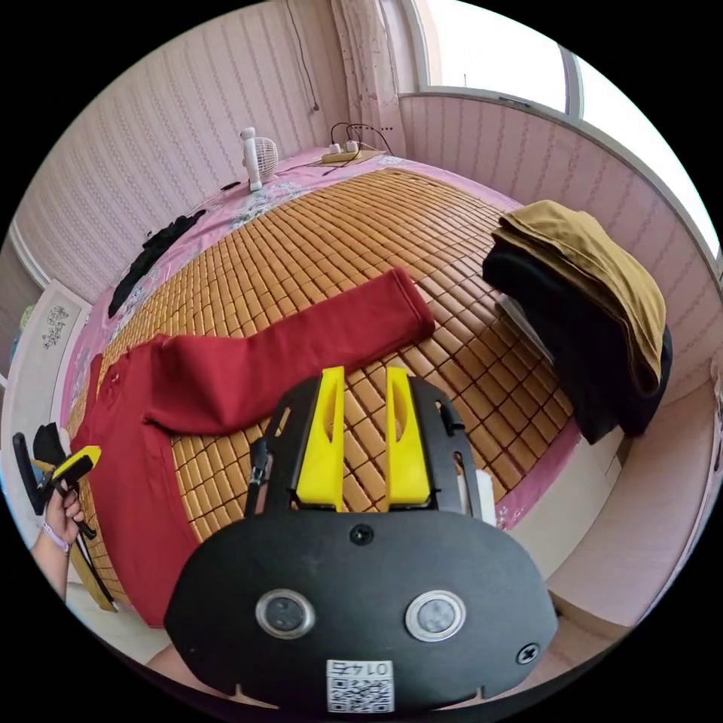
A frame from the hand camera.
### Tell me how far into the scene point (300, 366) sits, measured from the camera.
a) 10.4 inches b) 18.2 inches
a

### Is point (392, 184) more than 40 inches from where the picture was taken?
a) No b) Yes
a

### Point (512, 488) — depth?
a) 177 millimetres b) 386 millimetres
a

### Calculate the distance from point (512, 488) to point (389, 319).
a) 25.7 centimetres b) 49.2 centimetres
a

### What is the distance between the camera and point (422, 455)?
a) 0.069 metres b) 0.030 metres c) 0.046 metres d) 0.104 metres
a

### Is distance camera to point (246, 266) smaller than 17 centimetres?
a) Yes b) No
b

